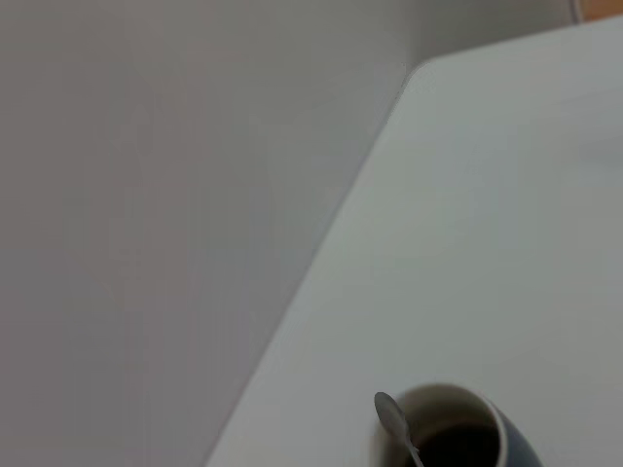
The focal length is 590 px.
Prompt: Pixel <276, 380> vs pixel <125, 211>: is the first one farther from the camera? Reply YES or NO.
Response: YES.

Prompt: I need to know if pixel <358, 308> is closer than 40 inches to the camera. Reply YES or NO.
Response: YES.

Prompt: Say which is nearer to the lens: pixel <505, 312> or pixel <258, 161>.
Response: Pixel <505, 312>.

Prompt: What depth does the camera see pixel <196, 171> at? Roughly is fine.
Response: ~19 inches.

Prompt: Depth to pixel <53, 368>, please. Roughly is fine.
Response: ~16 inches.

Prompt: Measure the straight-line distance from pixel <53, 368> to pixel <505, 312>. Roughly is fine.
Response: ~13 inches.

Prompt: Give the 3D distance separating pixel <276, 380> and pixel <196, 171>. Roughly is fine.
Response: ~8 inches.

